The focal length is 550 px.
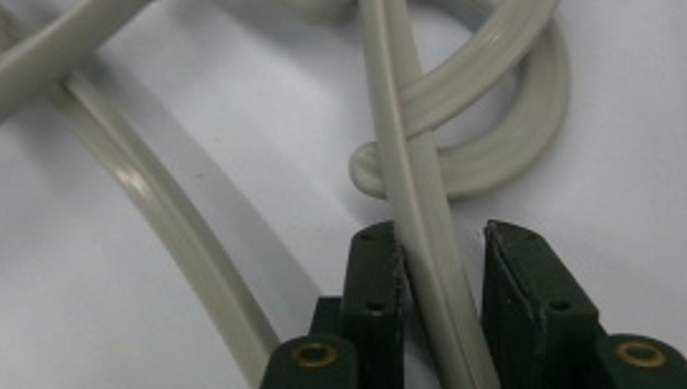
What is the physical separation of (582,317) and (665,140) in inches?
2.72

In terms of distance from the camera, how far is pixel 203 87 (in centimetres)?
13.7

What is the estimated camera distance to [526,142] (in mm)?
109

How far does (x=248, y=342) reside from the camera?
0.111m

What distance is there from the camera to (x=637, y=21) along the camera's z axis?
0.405ft

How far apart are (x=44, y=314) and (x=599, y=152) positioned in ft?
0.414

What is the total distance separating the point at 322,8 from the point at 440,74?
1.61 inches

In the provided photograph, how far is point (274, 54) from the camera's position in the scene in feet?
0.450

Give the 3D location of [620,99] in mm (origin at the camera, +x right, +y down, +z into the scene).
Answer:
(62, -21, 118)

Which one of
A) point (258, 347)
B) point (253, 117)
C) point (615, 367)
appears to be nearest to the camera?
point (615, 367)

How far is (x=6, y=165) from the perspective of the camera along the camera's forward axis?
139 mm

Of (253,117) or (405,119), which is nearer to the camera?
(405,119)

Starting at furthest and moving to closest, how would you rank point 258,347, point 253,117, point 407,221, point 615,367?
point 253,117 > point 258,347 > point 407,221 > point 615,367

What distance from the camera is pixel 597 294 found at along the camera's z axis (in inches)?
4.15

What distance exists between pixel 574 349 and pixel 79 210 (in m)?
0.112

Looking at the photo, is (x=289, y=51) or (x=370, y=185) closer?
(x=370, y=185)

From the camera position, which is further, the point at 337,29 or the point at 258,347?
the point at 337,29

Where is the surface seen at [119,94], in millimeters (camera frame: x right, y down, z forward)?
(-53, -24, 140)

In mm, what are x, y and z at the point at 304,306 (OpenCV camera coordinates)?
(-8, 24, 115)

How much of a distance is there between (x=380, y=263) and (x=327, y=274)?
3.7 centimetres

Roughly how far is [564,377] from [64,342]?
10.4 centimetres

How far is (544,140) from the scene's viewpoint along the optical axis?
0.109 meters

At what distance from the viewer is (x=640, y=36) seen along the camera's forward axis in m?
0.122
